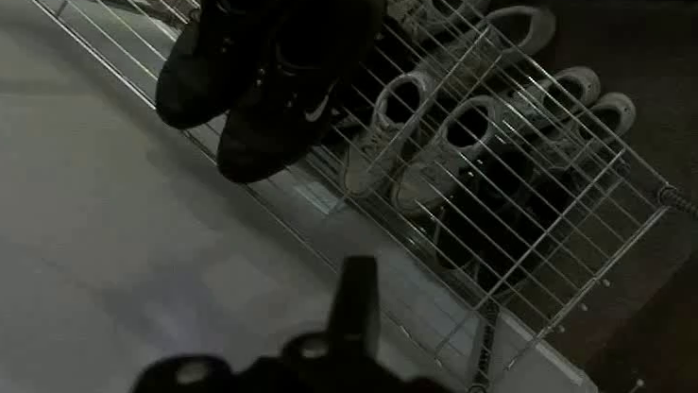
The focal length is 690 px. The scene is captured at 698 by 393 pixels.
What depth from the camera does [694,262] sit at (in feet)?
4.950

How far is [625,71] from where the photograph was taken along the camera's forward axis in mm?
1393

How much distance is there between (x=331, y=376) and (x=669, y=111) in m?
1.455

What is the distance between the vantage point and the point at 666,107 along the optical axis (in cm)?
138.5

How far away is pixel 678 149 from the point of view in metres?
1.392

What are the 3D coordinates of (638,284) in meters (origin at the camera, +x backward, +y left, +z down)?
(-1.546, -0.678, 0.206)

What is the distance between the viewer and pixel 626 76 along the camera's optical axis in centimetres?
139.3

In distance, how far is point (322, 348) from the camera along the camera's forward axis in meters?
0.117

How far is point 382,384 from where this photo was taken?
0.104 m

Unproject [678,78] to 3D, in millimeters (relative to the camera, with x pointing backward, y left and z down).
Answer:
(-1371, -681, -245)

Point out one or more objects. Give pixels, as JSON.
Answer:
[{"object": "wire rack", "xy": [576, 297]}]

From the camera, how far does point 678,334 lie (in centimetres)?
153.5
